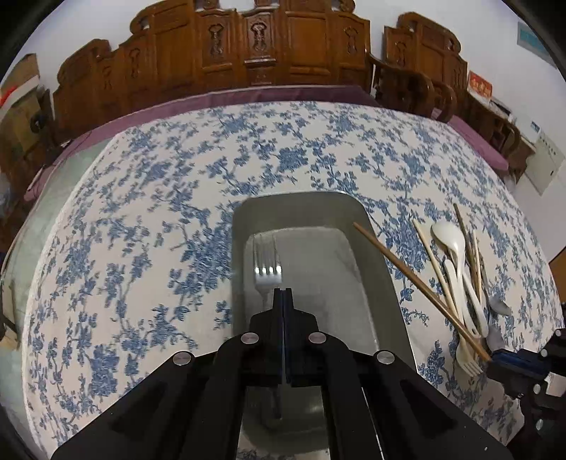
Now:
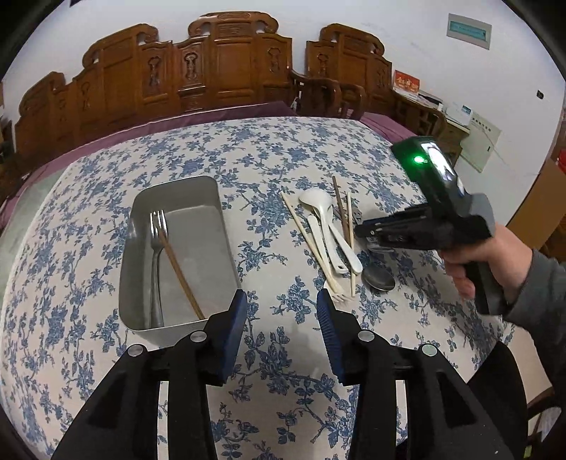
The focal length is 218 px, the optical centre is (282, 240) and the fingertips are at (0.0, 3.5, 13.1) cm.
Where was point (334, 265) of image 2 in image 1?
[468, 328]
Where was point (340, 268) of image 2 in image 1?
[473, 333]
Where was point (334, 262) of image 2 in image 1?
[467, 323]
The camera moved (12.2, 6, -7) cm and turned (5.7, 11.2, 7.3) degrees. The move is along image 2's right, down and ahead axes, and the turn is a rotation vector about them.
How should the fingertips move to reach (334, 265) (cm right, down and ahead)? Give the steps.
Match in image 1: (468, 328)
Lens distortion: too large to triangulate
Depth ≈ 26.0 cm
Right of the camera ≈ 6.4 cm
Down from the camera ≈ 3.0 cm
Offset = (right, down, depth) - fingertips = (6.4, 3.0, 26.0) - (0.0, 3.5, 13.1) = (6.4, -0.5, 12.9) cm
Would closing now pinch that exact spot? no
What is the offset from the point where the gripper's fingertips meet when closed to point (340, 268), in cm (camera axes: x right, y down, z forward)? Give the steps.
Match in image 1: (473, 333)
Lens distortion: too large to triangulate
Depth ≈ 25.6 cm
Right of the camera ≈ 7.0 cm
Down from the camera ≈ 3.4 cm
Offset = (right, down, depth) - fingertips = (7.0, 3.4, 25.6) - (0.0, 3.5, 13.1) = (7.0, -0.1, 12.5) cm
Would closing now pinch that exact spot? no
